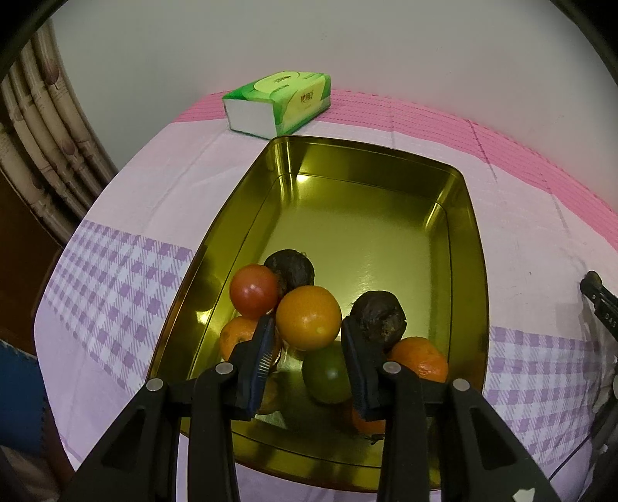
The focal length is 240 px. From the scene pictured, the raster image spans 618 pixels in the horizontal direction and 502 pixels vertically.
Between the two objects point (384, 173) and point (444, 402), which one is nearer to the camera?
point (444, 402)

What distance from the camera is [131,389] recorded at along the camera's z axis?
132 millimetres

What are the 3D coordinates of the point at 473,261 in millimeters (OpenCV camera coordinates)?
(113, -1, 134)

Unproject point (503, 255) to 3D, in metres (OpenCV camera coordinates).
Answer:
(0.195, -0.007, 0.179)

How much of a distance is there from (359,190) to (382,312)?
132 millimetres

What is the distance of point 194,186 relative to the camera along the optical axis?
0.792ft

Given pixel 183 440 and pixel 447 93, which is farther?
pixel 447 93

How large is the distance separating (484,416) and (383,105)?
43.4 centimetres

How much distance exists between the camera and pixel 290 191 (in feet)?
0.730

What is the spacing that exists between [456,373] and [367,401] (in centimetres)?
9.7

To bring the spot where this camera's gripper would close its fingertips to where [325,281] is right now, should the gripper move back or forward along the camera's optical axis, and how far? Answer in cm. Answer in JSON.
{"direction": "forward", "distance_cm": 4.5}

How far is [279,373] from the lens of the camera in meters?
0.142

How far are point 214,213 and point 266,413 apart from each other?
18.1cm

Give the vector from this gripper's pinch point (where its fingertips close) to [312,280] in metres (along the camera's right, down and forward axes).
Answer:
(0.003, -0.024, 0.017)

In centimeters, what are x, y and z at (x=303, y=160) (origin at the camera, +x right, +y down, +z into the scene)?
(-0.4, -9.9, 21.6)

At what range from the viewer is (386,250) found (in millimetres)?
186

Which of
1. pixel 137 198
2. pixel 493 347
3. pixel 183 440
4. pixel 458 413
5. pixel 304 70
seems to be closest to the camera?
pixel 458 413

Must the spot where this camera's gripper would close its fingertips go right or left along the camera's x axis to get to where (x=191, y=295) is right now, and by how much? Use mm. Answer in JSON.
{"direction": "left", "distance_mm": 72}

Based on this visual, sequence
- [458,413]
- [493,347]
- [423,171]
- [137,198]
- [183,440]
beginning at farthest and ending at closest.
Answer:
1. [137,198]
2. [423,171]
3. [493,347]
4. [183,440]
5. [458,413]

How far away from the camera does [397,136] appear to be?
277mm

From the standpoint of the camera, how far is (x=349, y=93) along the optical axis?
14.26 inches

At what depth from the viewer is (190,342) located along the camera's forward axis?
13.7cm

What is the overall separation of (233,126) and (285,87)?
97 millimetres

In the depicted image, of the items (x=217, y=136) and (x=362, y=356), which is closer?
(x=362, y=356)

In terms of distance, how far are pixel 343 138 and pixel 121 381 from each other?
0.359 metres

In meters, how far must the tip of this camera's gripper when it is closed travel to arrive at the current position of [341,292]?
0.049

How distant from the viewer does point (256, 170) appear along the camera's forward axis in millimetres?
183
